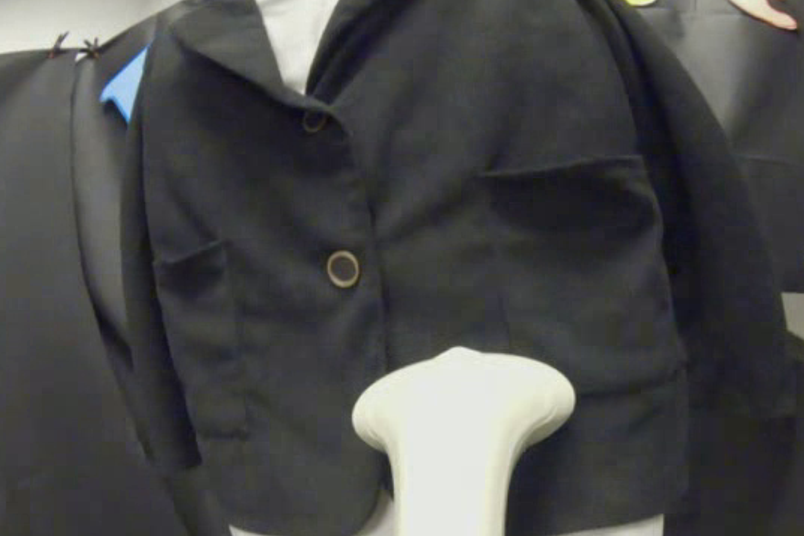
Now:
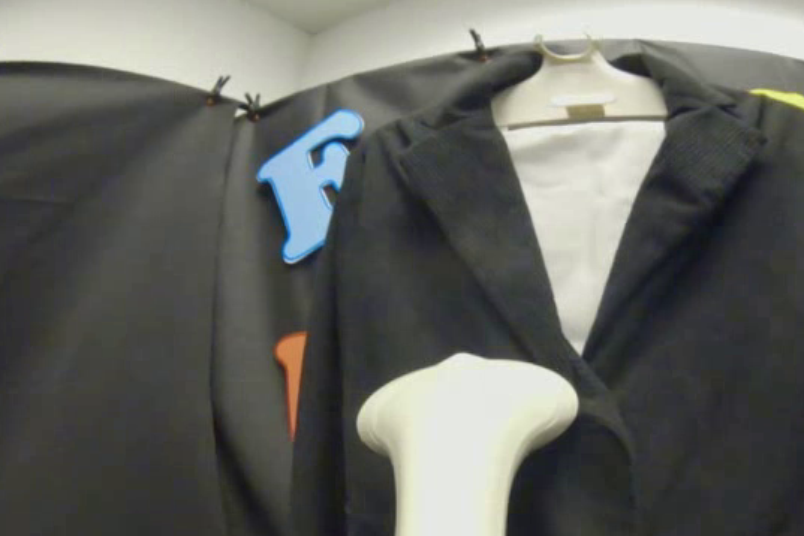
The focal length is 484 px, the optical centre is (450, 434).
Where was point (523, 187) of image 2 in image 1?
[264, 19]
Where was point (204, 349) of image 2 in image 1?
[73, 252]
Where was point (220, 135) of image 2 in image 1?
[64, 77]
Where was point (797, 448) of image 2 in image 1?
[493, 106]
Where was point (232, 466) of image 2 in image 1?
[116, 347]
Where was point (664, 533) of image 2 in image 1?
[384, 189]
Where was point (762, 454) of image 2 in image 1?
[459, 115]
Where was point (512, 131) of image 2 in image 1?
out of view
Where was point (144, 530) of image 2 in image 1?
[50, 426]
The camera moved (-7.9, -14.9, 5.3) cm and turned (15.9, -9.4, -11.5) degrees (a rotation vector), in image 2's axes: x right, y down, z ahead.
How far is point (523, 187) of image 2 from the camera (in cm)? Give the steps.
Same point in image 1: (264, 19)
Lens distortion: too large to triangulate
Depth by eye ~ 26.9 cm
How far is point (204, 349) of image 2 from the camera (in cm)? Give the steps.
Same point in image 1: (73, 252)
Lens distortion: too large to triangulate
Depth by eye ~ 83.7 cm
